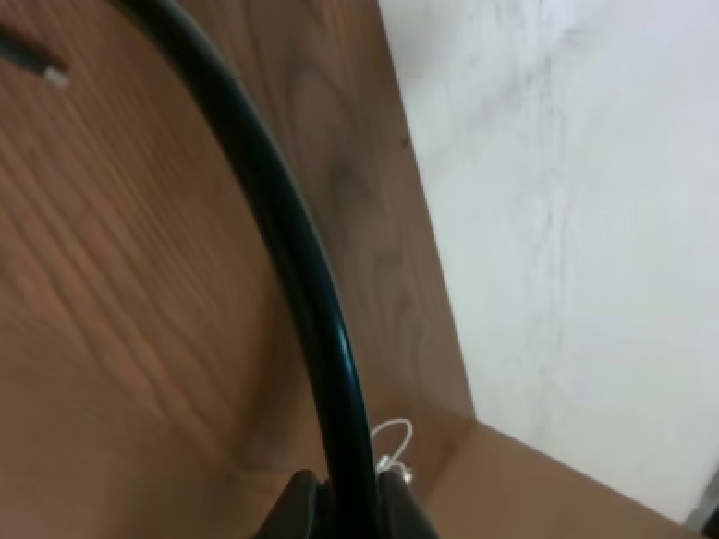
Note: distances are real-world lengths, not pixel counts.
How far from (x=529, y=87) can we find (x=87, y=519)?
46.5cm

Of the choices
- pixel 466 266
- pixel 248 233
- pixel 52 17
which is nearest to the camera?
pixel 52 17

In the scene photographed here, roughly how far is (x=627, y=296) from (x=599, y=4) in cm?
30.0

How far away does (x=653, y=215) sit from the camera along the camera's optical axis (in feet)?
1.643

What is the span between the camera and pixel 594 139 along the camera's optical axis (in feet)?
1.569

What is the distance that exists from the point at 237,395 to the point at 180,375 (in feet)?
0.248

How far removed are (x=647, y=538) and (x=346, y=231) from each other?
28.63 inches

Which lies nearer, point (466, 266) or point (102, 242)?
point (102, 242)

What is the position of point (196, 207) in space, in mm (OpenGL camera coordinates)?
(-112, 42, -413)

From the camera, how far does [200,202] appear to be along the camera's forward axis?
0.415 metres

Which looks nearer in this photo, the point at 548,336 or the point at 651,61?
the point at 651,61

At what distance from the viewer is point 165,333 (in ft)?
1.396

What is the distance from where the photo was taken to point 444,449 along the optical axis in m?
0.991

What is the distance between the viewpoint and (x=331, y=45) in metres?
0.468

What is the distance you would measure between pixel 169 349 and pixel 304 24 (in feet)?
0.836

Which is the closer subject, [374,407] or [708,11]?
[708,11]

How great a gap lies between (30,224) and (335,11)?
0.270 metres

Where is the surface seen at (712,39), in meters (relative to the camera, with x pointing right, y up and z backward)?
(0.215, 0.140, -0.373)

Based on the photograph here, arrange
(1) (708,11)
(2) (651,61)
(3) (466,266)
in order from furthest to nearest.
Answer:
(3) (466,266) > (2) (651,61) > (1) (708,11)

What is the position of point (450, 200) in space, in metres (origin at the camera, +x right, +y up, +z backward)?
(0.095, 0.073, -0.643)

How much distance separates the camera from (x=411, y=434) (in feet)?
2.804

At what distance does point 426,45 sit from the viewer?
19.83 inches

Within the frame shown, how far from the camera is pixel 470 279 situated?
0.740 m
